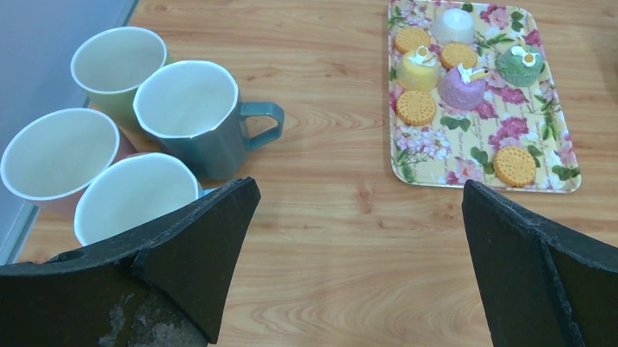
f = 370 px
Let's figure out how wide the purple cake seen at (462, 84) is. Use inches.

That'd be about 2.1 inches.

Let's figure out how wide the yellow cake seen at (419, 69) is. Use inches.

That'd be about 2.0 inches.

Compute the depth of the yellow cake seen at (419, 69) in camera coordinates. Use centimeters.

Close to 45.0 centimeters.

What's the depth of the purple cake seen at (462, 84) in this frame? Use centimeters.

Maybe 43.9 centimeters.

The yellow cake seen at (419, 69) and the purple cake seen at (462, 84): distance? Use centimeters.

I get 5.4 centimeters.

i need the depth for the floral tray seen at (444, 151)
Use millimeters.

428 millimeters, roughly.

